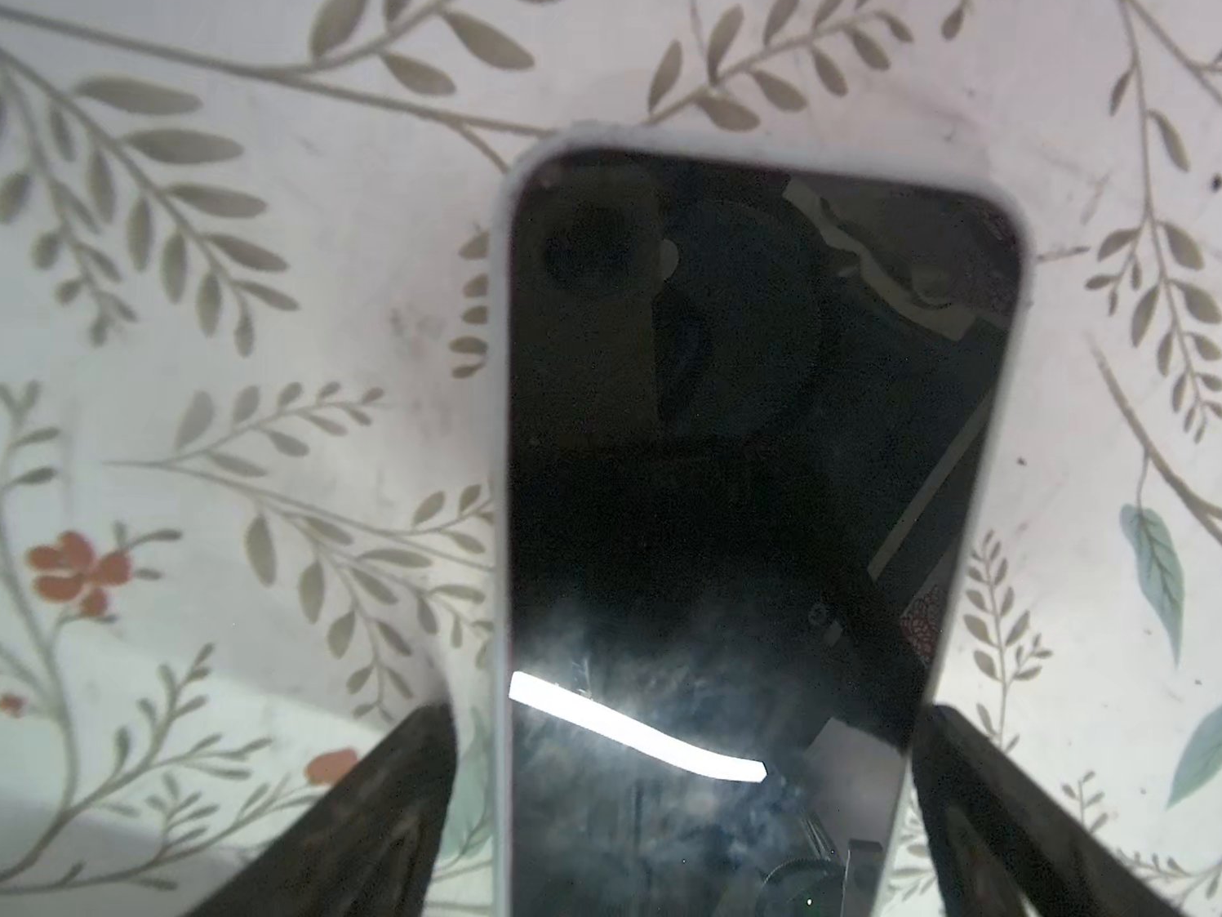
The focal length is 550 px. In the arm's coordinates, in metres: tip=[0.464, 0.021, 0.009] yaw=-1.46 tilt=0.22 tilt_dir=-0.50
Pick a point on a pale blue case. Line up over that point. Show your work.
Pale blue case: pixel (752, 445)
Going straight down, the gripper lands at: (690, 719)
Error right in the picture ≈ 0.009 m
Error up in the picture ≈ 0.048 m
Picture right, in the arm's axes = (cos(yaw), sin(yaw)) = (cos(-1.46), sin(-1.46)) = (0.111, -0.994)
Picture up, in the arm's axes = (-sin(yaw), cos(yaw)) = (0.994, 0.111)
Move = error right · picture right + error up · picture up = 0.009 · (0.111, -0.994) + 0.048 · (0.994, 0.111) = (0.049, -0.004) m
New position = tip + move = (0.464, 0.021) + (0.049, -0.004) = (0.513, 0.017) m
Length of the move = √(0.049² + (-0.004)²) = 0.049 m
Already lined up (within 0.02 m)? 0.049 ≥ 0.02, so no
